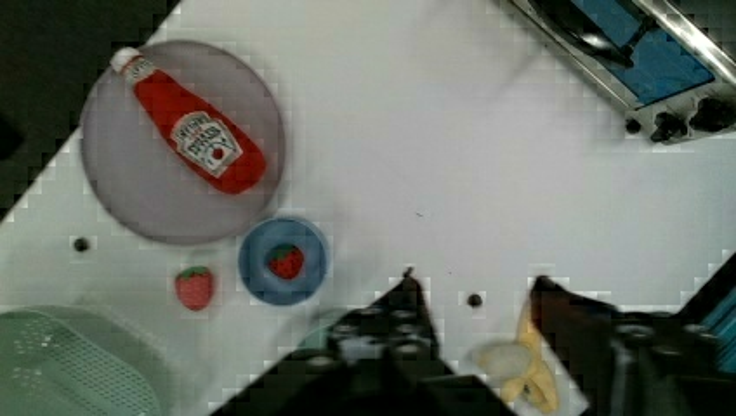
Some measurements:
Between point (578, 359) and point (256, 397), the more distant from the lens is point (578, 359).
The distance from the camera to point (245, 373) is 57.4 centimetres.
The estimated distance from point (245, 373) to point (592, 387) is 50.7 centimetres.
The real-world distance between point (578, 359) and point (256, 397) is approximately 7.8 centimetres.
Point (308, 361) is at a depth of 11.1 centimetres.
